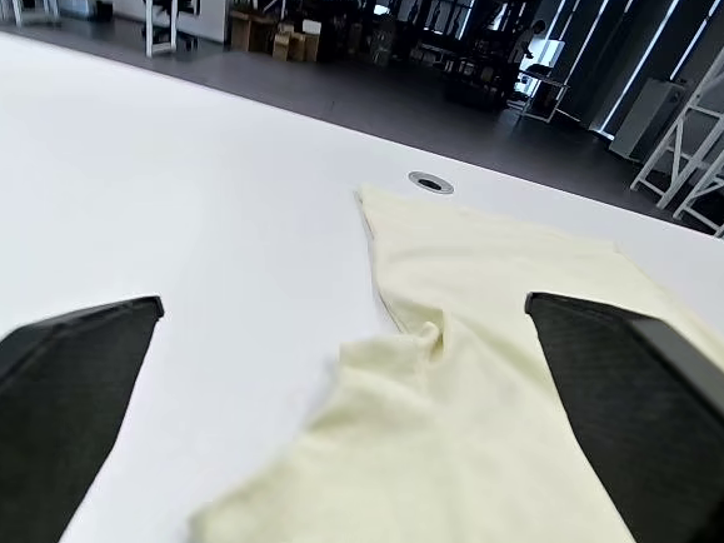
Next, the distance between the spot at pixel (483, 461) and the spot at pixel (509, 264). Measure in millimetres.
around 232 mm
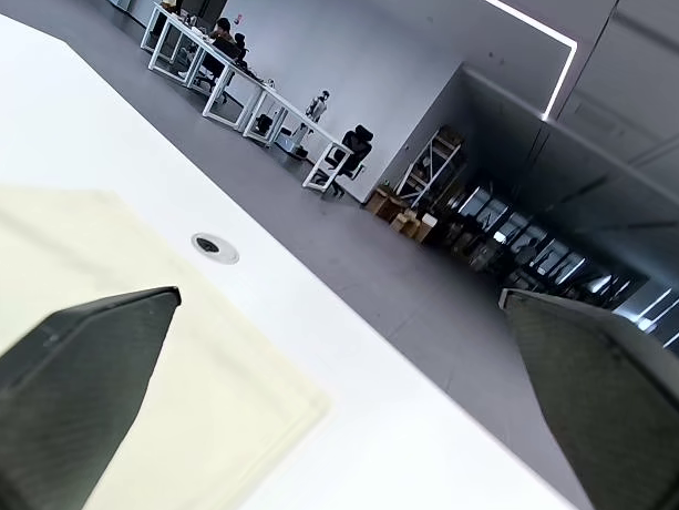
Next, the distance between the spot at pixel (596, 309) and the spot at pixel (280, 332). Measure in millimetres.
around 315 mm
